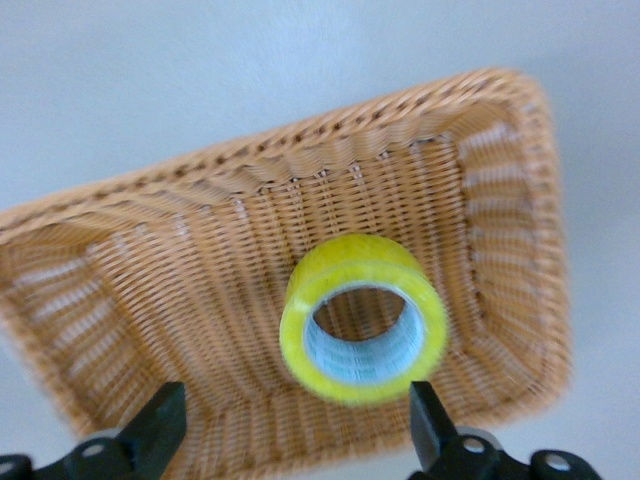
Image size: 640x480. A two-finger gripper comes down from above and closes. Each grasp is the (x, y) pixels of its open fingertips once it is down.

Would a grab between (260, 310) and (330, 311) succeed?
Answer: Yes

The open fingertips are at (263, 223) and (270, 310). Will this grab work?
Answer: No

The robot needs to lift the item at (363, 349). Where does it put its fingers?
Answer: [[271, 336], [327, 322]]

